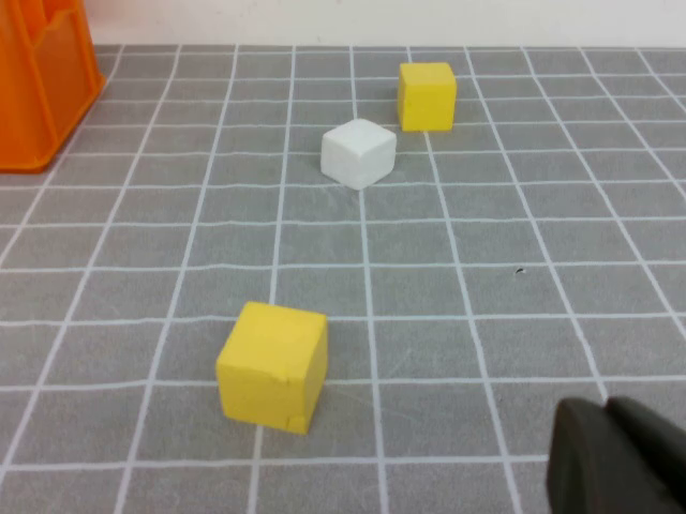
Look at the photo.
Input: How far from the camera would you say pixel column 576, row 252 is (inches)?
Output: around 13.6 in
Input: How far from the camera would you say pixel column 537, row 380 is (inches)?
Output: around 11.0 in
Input: How far from the camera would you say the yellow cubes at pixel column 272, row 365 is (inches)?
Output: around 9.5 in
